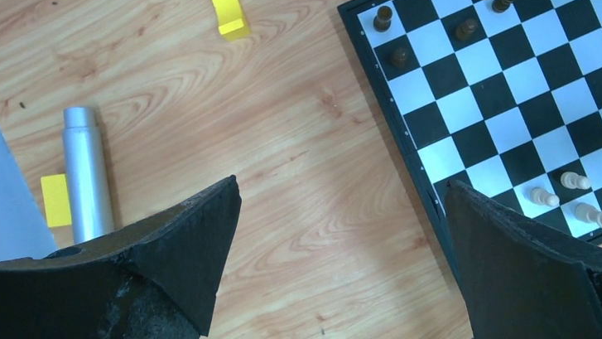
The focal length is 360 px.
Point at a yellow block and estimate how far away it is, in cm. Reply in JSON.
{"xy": [54, 187], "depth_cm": 34.5}
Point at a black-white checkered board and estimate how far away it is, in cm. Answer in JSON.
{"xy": [544, 99], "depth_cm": 34.6}
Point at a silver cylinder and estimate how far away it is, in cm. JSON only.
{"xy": [86, 173], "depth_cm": 34.1}
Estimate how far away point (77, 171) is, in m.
0.339
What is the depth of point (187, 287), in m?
0.099
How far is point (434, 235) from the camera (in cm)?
37.0
